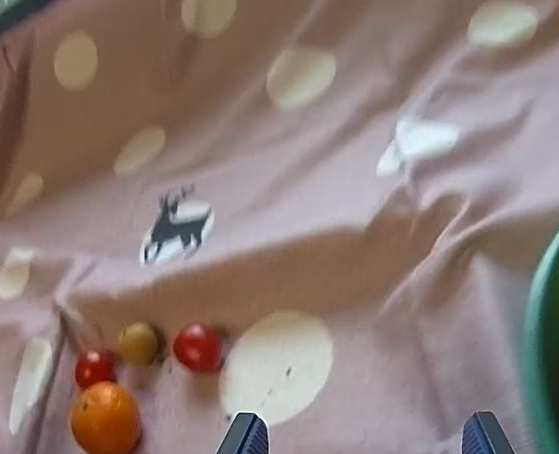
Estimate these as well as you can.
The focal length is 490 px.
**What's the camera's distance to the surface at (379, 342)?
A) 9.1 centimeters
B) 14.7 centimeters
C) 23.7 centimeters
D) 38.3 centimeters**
C)

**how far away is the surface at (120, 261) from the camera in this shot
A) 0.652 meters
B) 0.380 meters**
B)

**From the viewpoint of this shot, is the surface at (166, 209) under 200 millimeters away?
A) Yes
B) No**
B)

